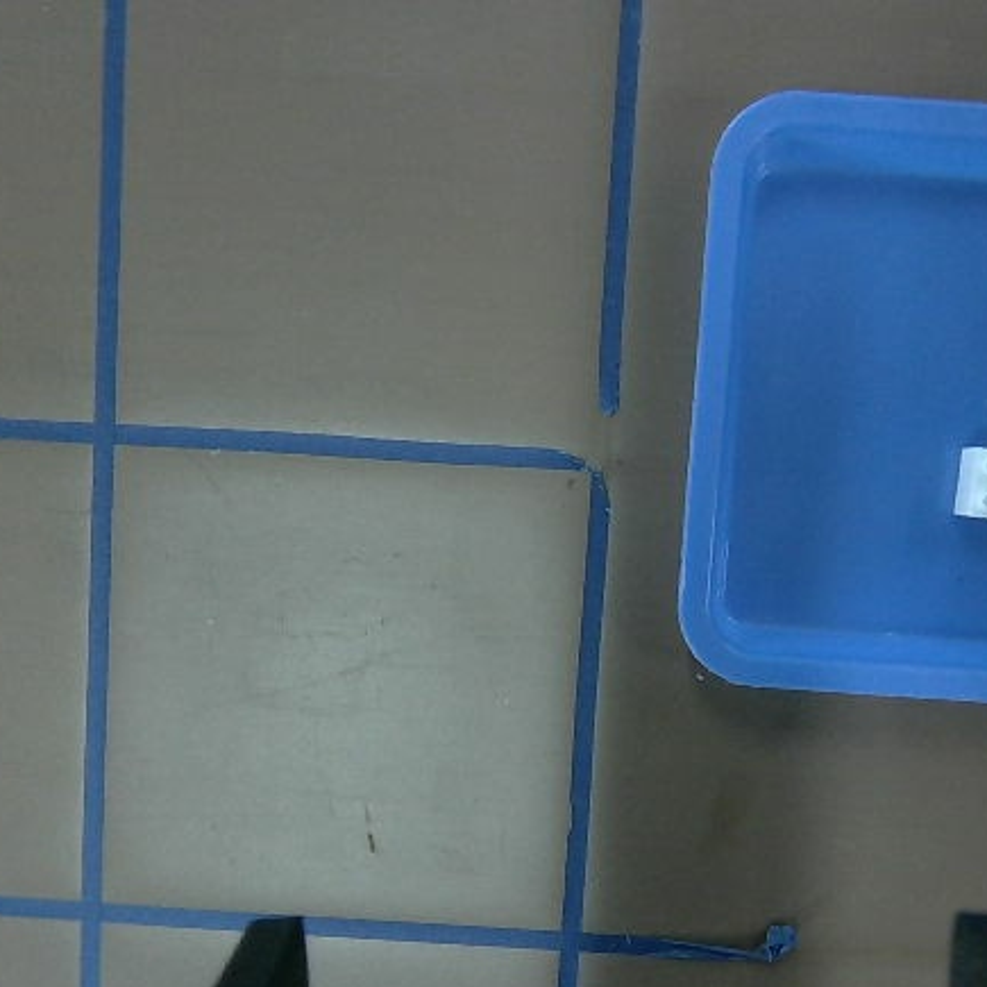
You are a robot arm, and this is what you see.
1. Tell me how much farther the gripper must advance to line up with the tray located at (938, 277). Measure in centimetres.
About 35.7 cm.
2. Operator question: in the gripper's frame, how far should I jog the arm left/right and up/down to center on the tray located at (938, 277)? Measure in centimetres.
16.7 cm to the right / 14.6 cm up.
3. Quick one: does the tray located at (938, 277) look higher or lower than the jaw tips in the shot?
Higher.
